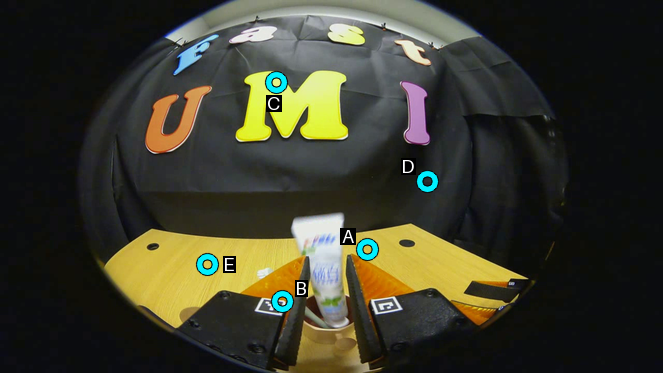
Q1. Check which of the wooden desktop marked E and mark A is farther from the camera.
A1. mark A

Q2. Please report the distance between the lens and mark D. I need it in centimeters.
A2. 58.9 centimeters

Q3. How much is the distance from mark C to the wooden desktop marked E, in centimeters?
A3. 63.8 centimeters

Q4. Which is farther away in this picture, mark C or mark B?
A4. mark C

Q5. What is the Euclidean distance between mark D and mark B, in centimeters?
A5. 68.1 centimeters

